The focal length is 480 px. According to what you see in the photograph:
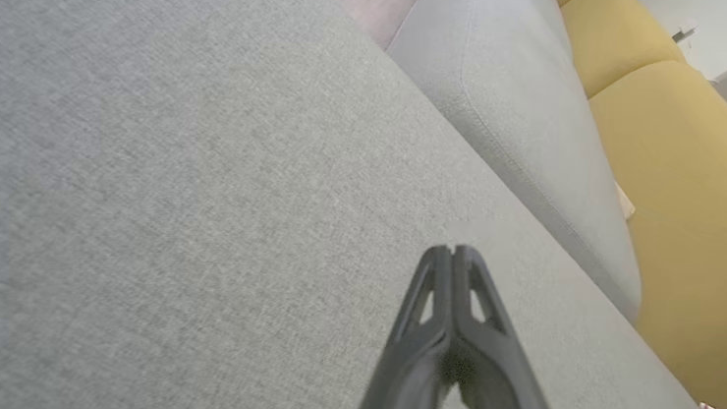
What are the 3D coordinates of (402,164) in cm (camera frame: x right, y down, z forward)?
(2.5, -2.5, 30.1)

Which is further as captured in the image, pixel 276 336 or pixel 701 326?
pixel 701 326

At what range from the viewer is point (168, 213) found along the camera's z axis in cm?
17.7

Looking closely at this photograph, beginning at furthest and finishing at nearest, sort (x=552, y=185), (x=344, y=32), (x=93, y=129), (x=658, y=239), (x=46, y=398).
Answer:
(x=658, y=239) → (x=552, y=185) → (x=344, y=32) → (x=93, y=129) → (x=46, y=398)

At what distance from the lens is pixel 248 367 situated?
0.551 feet

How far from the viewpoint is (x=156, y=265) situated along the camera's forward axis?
0.541 feet

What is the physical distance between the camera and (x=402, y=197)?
28.1 cm

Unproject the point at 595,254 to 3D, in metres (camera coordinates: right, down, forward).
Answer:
(0.361, 0.077, 0.701)

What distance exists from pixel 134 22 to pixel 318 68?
107 millimetres

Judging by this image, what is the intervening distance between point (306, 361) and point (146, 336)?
0.056 m

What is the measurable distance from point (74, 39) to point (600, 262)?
715 mm

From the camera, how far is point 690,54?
73.93 inches

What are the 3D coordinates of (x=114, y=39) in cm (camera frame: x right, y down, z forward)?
(-9.4, -6.3, 20.1)

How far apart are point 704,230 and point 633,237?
6.05 inches

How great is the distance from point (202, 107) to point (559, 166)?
0.609m

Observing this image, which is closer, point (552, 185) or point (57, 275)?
point (57, 275)

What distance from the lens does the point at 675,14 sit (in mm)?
2217

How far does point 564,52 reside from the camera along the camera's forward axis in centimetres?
135.7

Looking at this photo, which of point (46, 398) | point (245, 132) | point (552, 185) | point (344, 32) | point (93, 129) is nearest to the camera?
point (46, 398)

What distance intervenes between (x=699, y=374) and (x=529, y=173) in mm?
472

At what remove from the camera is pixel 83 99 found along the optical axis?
0.179 meters

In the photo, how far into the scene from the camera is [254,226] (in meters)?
0.199

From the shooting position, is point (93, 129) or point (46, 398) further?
point (93, 129)
